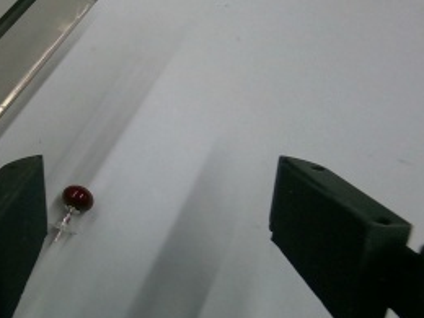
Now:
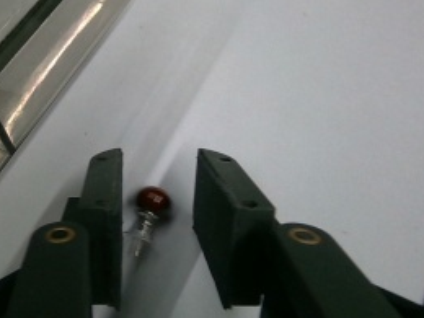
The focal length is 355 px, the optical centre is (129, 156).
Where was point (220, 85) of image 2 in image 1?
[160, 101]
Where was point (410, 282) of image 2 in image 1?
hidden
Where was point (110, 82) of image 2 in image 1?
[63, 97]
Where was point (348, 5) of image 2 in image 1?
[276, 31]
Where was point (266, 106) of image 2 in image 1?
[198, 119]
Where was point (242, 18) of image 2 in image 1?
[182, 42]
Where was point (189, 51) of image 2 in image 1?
[135, 71]
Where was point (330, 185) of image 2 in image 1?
[248, 187]
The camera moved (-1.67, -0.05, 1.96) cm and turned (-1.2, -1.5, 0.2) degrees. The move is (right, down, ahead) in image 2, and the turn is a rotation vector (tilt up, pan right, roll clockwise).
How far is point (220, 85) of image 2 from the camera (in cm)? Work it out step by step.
Same point in image 1: (160, 101)
Lens distortion: small
With the camera's turn undone = (160, 101) rotated by (1.2, 1.5, -0.2) degrees = (169, 93)
Shift in x = 169 - 220 = -51 px
Pixels from centre = 169 - 129 = 40 px
Depth = (focal length · move right - pixels from centre · move ahead) / shift = (355 · (-1.67) - 40 · 1.96) / (-51) = (-592.85 - 78.4) / (-51) = -671.25 / (-51) = 13.2 cm
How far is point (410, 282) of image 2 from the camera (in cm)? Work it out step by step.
Same point in image 1: hidden, so can't triangulate
Depth by eye ≈ 10.9 cm
